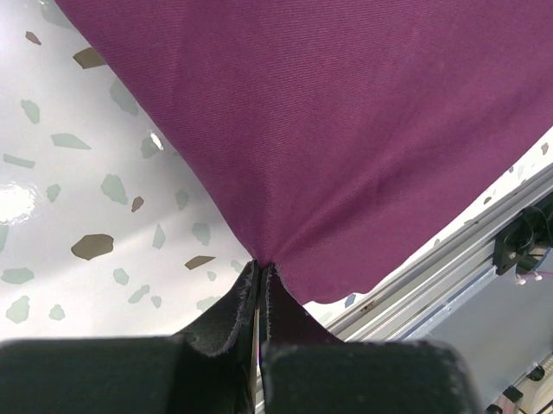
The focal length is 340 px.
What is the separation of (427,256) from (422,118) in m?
0.193

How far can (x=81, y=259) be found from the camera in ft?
0.557

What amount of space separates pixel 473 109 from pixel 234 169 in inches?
6.04

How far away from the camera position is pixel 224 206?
6.55 inches

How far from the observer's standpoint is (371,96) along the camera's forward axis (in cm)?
16.4

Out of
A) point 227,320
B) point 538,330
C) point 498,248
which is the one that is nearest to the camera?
point 227,320

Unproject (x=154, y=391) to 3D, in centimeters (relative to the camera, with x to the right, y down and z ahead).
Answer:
(-1.1, 1.6, 3.0)

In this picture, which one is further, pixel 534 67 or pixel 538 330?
pixel 538 330

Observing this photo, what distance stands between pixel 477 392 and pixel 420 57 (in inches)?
26.21

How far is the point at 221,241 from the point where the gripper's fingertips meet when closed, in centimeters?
6.7

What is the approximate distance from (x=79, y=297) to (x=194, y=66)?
5.30 inches

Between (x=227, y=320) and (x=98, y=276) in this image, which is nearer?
(x=227, y=320)

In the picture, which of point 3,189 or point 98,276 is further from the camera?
point 98,276

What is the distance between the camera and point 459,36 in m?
0.172

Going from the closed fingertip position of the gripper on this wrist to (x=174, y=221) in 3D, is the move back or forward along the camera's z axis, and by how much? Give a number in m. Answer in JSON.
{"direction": "forward", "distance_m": 0.039}

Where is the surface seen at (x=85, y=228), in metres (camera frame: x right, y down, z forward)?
(-0.097, 0.009, 0.165)

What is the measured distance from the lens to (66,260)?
0.166 metres

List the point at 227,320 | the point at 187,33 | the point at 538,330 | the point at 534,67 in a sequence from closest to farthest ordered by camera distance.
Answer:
1. the point at 227,320
2. the point at 187,33
3. the point at 534,67
4. the point at 538,330

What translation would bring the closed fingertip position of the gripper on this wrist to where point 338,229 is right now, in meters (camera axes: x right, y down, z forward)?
(0.042, -0.012, 0.055)

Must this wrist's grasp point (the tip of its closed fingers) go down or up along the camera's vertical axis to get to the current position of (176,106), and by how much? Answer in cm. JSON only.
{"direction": "up", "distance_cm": 6.7}

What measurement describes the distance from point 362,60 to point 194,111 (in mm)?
78

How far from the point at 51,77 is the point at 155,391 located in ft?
0.496

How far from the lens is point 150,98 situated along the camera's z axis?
0.135 m

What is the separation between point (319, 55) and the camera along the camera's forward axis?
140mm

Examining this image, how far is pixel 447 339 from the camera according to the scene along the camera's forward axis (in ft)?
1.444

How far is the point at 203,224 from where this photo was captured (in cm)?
19.7

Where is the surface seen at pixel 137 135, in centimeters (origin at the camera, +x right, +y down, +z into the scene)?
(-6.9, -3.5, 16.0)
